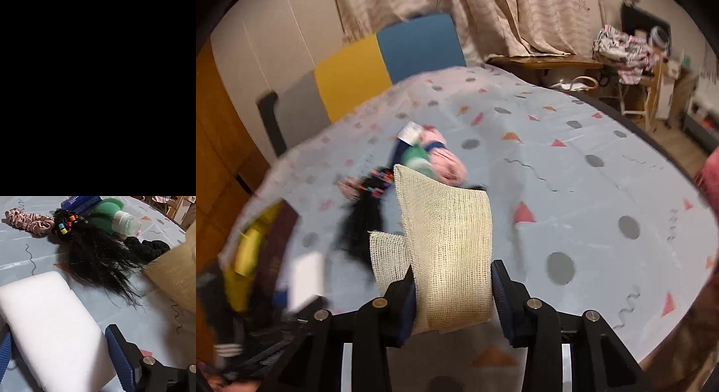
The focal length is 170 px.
Operator: Along the viewing direction, how far away is the pink scrunchie at 30,221? Use millimeters. Digits only.
Robot: 209
Operator: Work out how far the pink scrunchie at 30,221 is from the blue pack at 82,198. Use millimeters. Digits only.
Robot: 103
Operator: Determine whether the spot at 62,302 or the spot at 109,219 is closer to the camera.
Robot: spot at 62,302
Operator: What distance separates the spot at 168,275 from the white foam block at 53,339? Use millimeters. Digits only.
Robot: 157
Operator: From where the camera is, is the black hairpiece at 97,257 the more distant one compared to the white foam block at 53,339?
Robot: yes
Operator: Find which of the black scrunchie at 149,249 and the spot at 68,205 lies farther from the camera.
Robot: spot at 68,205
Operator: the depth at the green bottle at 115,220? Use millimeters. Digits only.
Robot: 238
